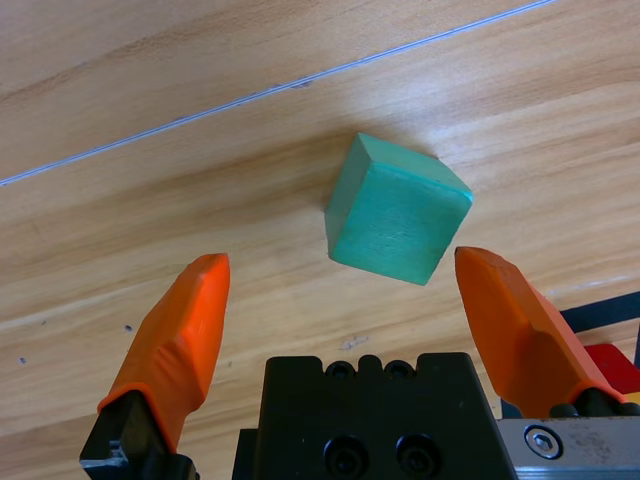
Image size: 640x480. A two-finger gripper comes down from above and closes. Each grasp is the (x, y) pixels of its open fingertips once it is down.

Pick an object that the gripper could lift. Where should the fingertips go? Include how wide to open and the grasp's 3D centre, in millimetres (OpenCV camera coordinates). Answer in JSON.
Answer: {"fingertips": [[293, 239], [483, 150]], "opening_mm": 87, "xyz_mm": [28, -19, 166]}

